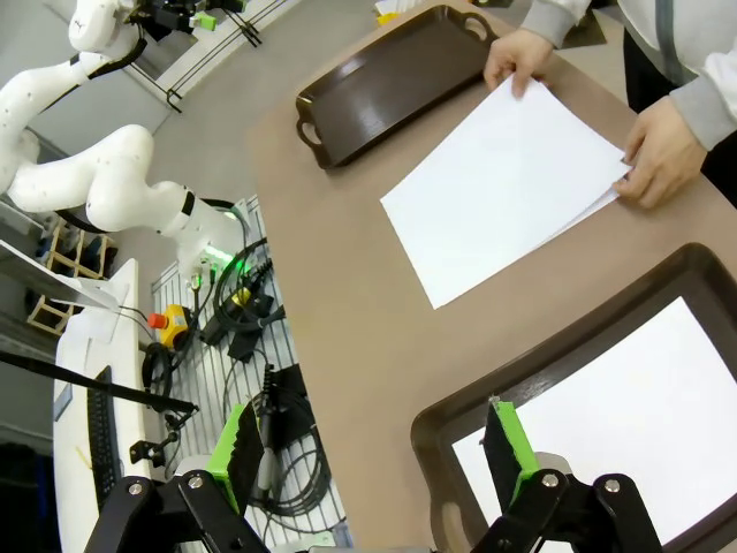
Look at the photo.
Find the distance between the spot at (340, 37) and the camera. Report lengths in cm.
Roughly 272.1 cm.
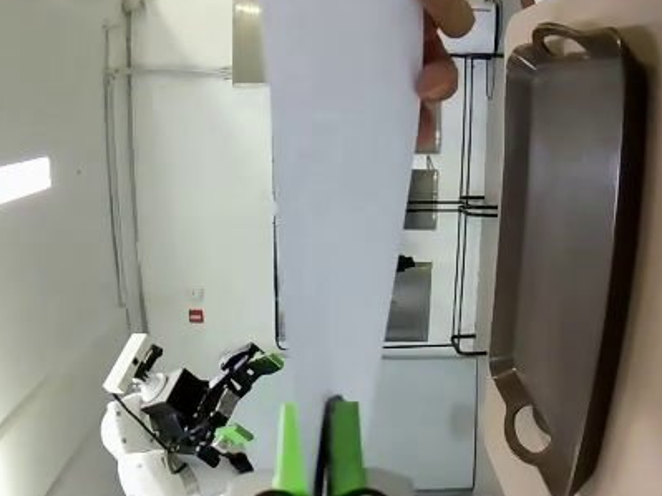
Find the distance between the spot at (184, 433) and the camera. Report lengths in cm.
Roughly 63.4 cm.
